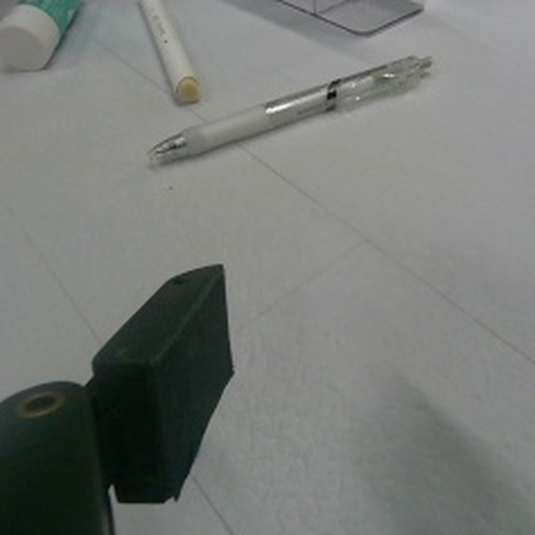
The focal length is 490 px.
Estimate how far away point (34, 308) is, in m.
0.165
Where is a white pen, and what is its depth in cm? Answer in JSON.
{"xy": [387, 80], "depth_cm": 24.3}
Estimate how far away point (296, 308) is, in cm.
16.2
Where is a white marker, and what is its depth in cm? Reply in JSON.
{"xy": [181, 73], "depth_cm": 24.1}
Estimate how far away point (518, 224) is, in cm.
18.5
